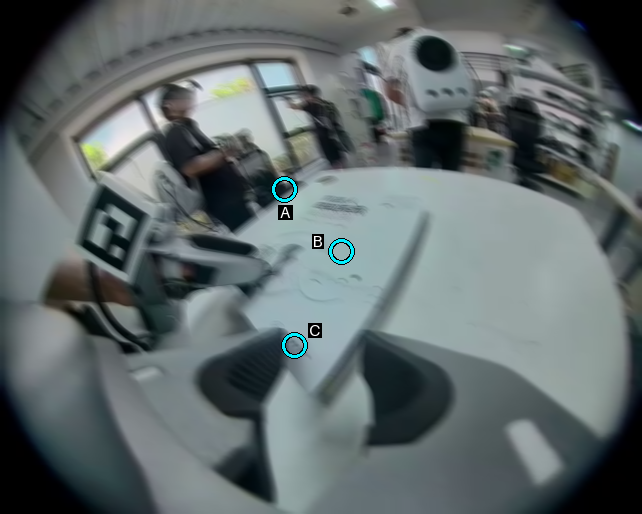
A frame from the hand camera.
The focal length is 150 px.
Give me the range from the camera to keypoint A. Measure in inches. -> ~69.6 in
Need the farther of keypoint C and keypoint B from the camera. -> keypoint B
